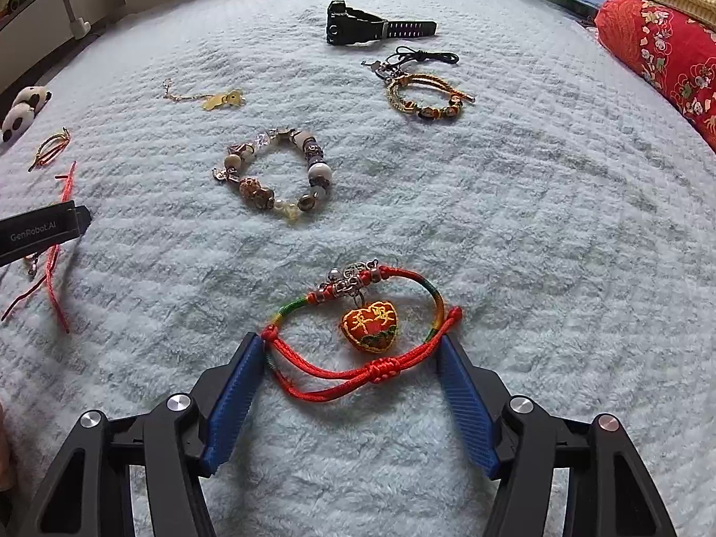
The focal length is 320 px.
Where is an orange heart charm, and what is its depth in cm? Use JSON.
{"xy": [369, 327], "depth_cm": 10.9}
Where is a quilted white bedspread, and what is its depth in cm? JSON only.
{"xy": [593, 240], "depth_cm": 13.7}
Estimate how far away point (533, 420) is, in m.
0.066
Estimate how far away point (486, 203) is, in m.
0.150
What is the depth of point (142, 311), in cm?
12.2
